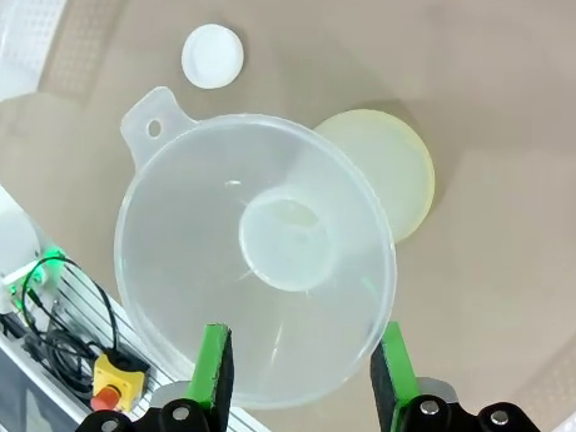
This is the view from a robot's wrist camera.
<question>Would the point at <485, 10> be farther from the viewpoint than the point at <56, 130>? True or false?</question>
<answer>False.</answer>
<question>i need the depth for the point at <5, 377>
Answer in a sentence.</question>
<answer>The point at <5, 377> sits 0.790m from the camera.</answer>
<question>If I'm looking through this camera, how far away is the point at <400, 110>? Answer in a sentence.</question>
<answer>Looking through the camera, the point at <400, 110> is about 0.319m away.</answer>
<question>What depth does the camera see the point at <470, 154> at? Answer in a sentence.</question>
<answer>The point at <470, 154> has a depth from the camera of 0.308m.</answer>
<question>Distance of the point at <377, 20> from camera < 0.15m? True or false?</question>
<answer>False.</answer>
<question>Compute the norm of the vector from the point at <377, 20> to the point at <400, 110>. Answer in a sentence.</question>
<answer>A straight line from the point at <377, 20> to the point at <400, 110> would be 0.069m long.</answer>
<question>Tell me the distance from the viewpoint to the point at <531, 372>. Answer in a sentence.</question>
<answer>Looking through the camera, the point at <531, 372> is about 0.324m away.</answer>
